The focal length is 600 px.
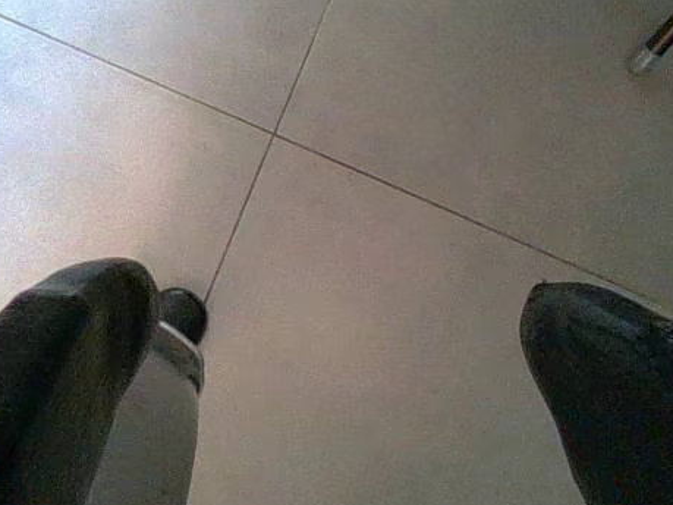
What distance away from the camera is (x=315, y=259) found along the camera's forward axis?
590 mm

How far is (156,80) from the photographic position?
0.552 meters

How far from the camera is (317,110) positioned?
0.576 metres

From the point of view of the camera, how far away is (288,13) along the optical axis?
1.857 feet

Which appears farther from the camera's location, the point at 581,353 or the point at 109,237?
the point at 109,237

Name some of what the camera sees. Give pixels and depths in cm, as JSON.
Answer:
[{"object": "floor", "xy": [433, 69], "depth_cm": 59.2}]

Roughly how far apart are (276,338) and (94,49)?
330mm

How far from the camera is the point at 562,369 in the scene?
3.63 inches

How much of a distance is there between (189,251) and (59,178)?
5.61 inches

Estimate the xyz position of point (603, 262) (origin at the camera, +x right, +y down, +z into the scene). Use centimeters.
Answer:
(28.0, 1.0, 65.2)

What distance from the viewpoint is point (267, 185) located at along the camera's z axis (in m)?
0.575

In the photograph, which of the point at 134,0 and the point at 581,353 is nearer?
the point at 581,353

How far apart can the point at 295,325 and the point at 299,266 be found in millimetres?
59

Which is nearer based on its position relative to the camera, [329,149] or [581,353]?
[581,353]

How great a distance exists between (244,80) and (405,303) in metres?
0.274

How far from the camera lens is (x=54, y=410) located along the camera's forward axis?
6.3 cm

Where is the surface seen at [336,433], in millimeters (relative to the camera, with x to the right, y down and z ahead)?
(-1, 186, 615)

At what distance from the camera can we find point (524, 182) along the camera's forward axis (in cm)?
62.4
